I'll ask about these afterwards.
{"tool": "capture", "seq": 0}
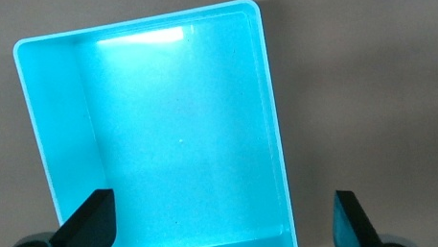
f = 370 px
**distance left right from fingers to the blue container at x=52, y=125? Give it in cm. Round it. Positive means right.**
-20

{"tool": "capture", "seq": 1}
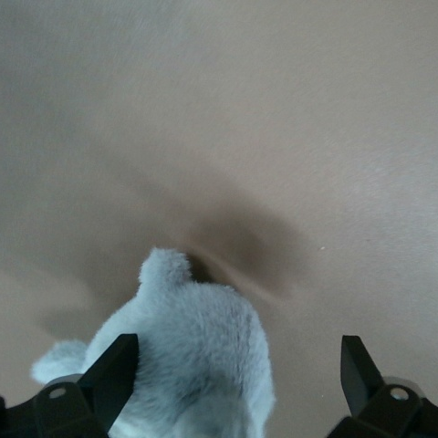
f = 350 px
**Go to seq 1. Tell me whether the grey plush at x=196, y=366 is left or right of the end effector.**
left

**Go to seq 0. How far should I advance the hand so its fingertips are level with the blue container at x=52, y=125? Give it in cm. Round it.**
23

